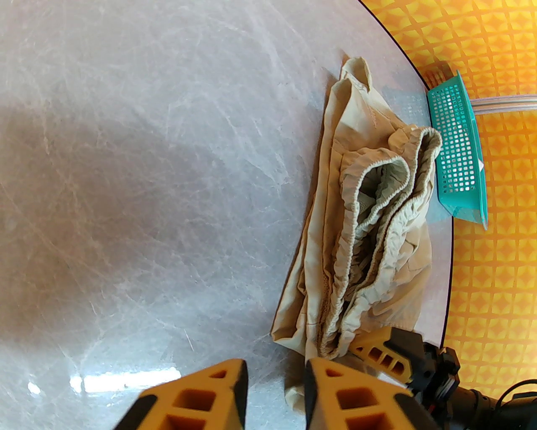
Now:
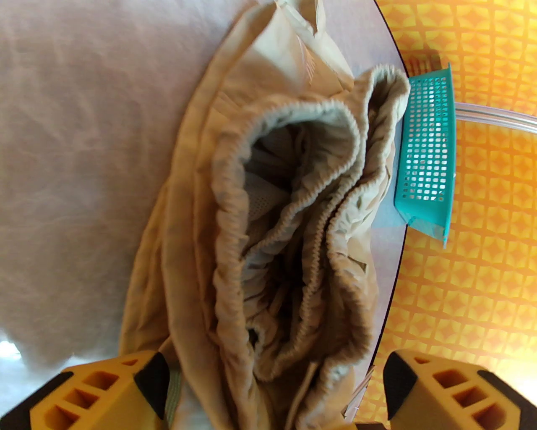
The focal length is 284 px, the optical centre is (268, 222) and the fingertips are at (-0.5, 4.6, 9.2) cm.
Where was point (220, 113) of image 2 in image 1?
[336, 151]
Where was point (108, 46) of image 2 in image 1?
[280, 124]
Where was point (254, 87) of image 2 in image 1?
[350, 135]
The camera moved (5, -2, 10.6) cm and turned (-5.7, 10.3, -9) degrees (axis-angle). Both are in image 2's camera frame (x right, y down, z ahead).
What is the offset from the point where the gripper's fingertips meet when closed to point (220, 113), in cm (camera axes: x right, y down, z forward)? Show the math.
Same point in image 1: (336, 151)
Lens distortion: too large to triangulate
Depth by eye ≈ 12.1 cm
Right of the camera ≈ -2.2 cm
Down from the camera ≈ -5.0 cm
Offset = (right, down, depth) - fingertips = (-2.2, -5.0, 12.1) - (-0.5, 4.6, 9.2) = (-1.7, -9.6, 2.9) cm
Between the fingers? no
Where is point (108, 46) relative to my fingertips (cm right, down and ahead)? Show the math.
Same point in image 1: (280, 124)
Lens distortion: too large to triangulate
Depth by eye ≈ 7.9 cm
Right of the camera ≈ -6.4 cm
Down from the camera ≈ -7.0 cm
Offset = (right, down, depth) - fingertips = (-6.4, -7.0, 7.9) - (-0.5, 4.6, 9.2) = (-5.9, -11.6, -1.3) cm
Between the fingers? no
